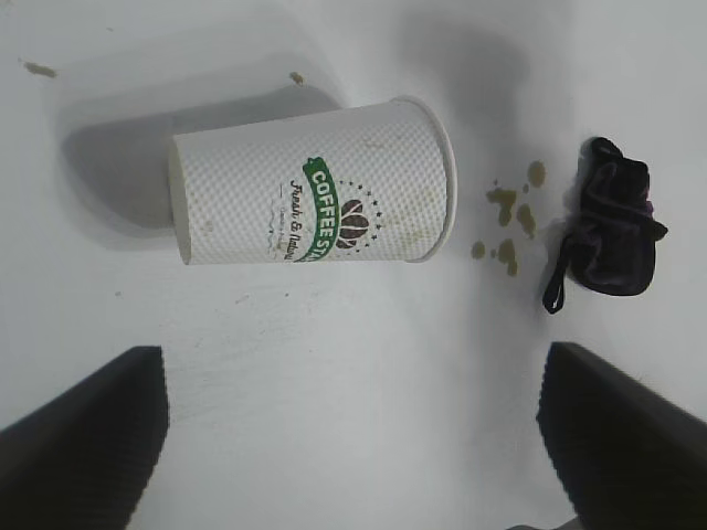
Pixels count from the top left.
Of the two, pixel (376,175) and pixel (56,331), which one is farther back?
Answer: Pixel (56,331)
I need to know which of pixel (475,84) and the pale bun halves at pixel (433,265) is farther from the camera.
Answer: I can't find the pale bun halves in this picture.
